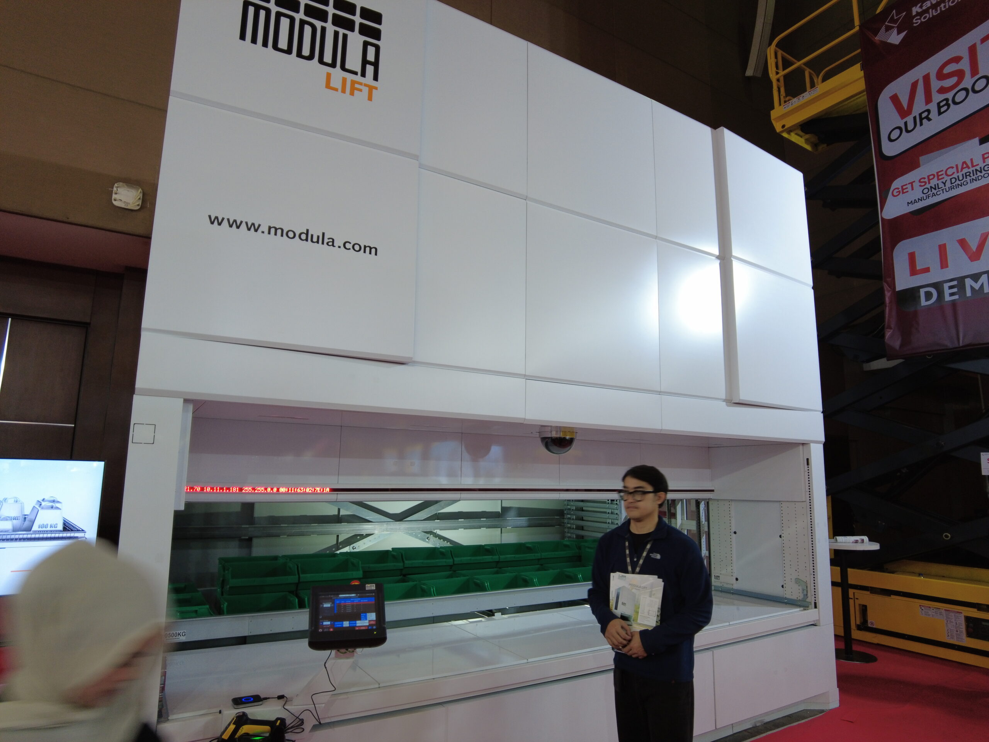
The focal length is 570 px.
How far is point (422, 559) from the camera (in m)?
4.28
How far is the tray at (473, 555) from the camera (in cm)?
455.4
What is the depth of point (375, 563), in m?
4.08
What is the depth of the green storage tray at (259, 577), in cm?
357.2
